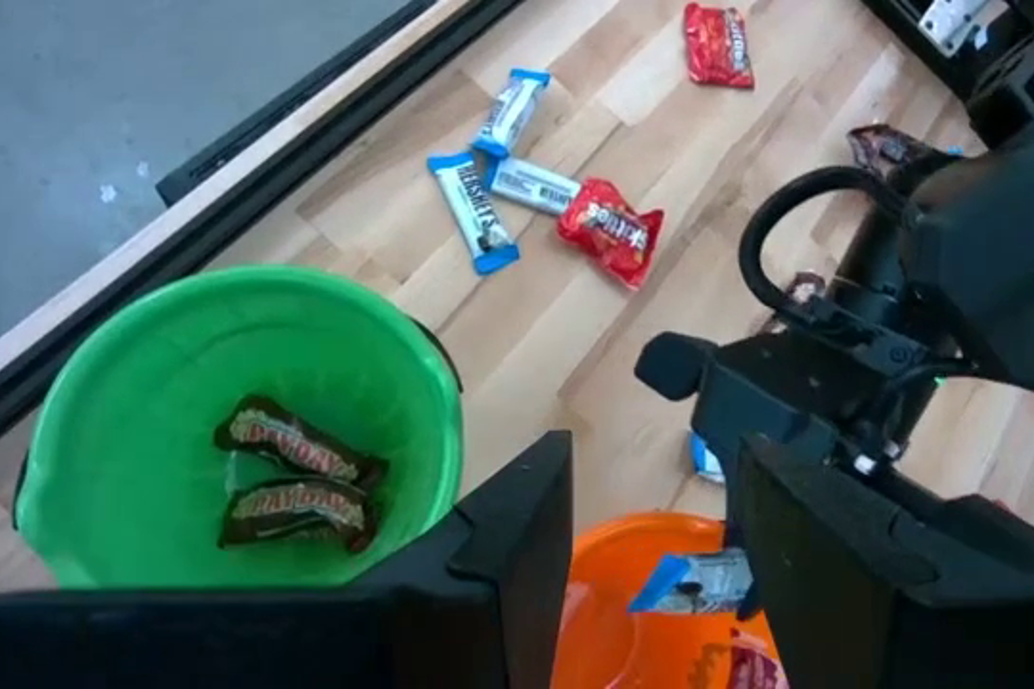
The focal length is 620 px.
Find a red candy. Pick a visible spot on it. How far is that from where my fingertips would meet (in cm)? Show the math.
Where the fingertips would meet: at (658, 459), depth ≈ 11.0 cm
Red candy: at (602, 226), depth ≈ 47.5 cm
Ahead = object depth - fingertip depth = 47.5 - 11.0 = 36.5 cm
Right of the fingertips ≈ -0.9 cm
Down from the fingertips ≈ -11.4 cm
Distance = sqrt(ahead^2 + right^2 + down^2) = sqrt(36.5^2 + (-0.9)^2 + (-11.4)^2) = 38.2 cm
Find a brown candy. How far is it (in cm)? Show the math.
Position in the image: (265, 431)
Edges: (228, 417), (386, 468)
Size in the image = sqrt((386 - 228)^2 + (468 - 417)^2) = 166 px
Actual size ≈ 9.4 cm
Depth = focal length * actual size / size in the image = 620 * 9.4 / 166 = 35.1 cm
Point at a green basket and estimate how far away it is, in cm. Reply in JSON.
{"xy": [278, 332], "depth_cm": 32.5}
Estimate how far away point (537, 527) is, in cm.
7.2
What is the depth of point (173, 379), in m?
0.303
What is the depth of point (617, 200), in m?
0.486
